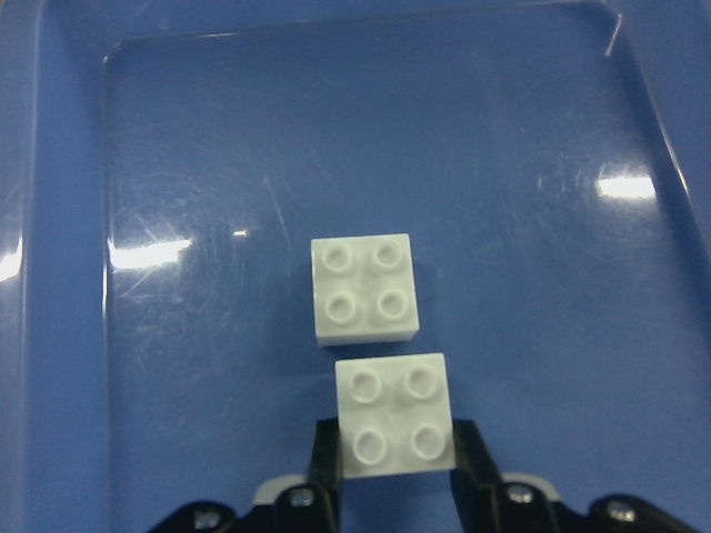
the spot at (89, 479) compared to the spot at (527, 102), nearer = the spot at (89, 479)
the spot at (377, 187) to the spot at (577, 147) dist = 8.1 centimeters
camera depth of the spot at (286, 48) = 21.1 centimeters
measured depth of the spot at (377, 187) = 19.5 centimeters
d(the spot at (624, 308), the spot at (286, 48)) = 16.5 centimeters
